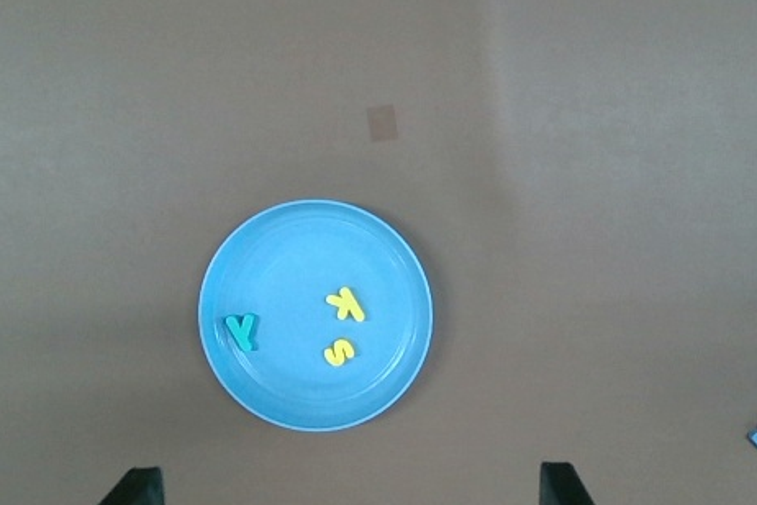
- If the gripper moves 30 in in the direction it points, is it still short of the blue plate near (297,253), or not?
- No
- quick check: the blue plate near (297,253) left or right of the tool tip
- Left
